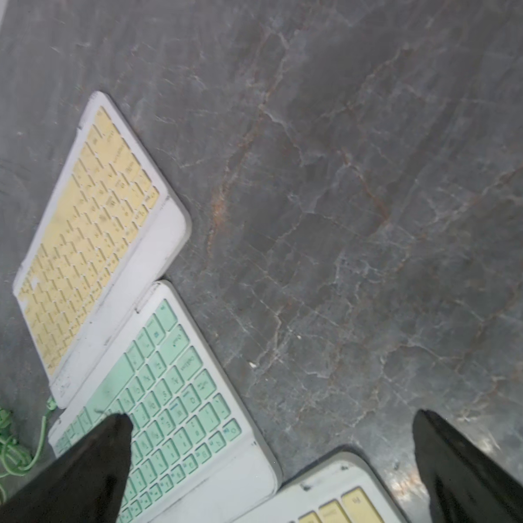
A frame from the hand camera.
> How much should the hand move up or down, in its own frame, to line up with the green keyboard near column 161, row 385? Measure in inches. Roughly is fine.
down by 3 in
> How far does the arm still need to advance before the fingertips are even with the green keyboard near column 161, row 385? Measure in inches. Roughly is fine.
approx. 4 in
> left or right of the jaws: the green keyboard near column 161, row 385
left
